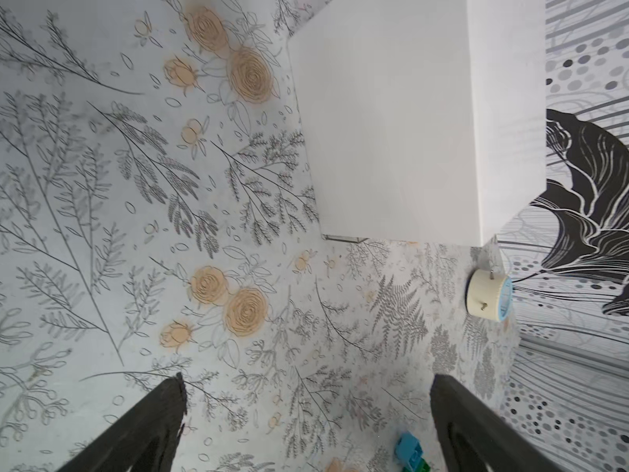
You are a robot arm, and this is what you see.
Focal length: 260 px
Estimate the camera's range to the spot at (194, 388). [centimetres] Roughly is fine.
Approximately 20 cm.
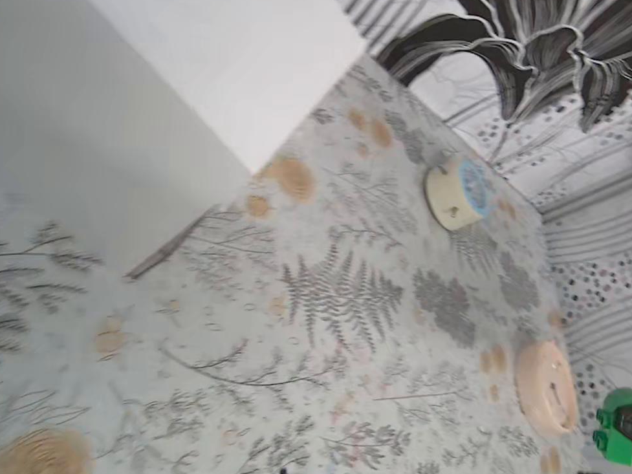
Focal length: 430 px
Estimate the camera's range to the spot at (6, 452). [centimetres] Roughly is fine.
Approximately 24 cm.
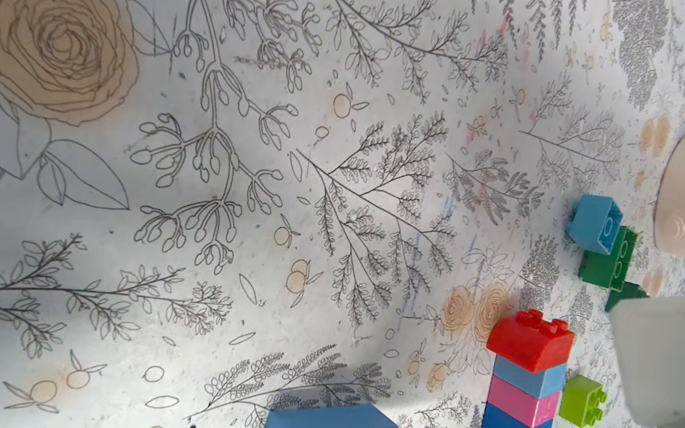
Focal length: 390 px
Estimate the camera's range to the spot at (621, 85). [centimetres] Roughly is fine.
Approximately 34 cm.
